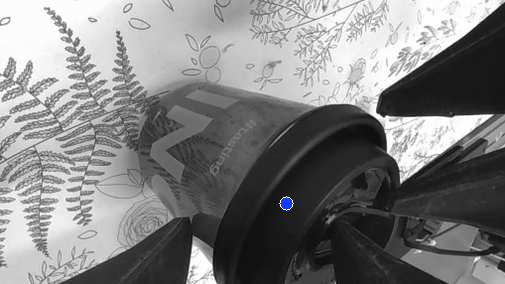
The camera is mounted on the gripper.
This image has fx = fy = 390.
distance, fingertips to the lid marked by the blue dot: 0.032 m
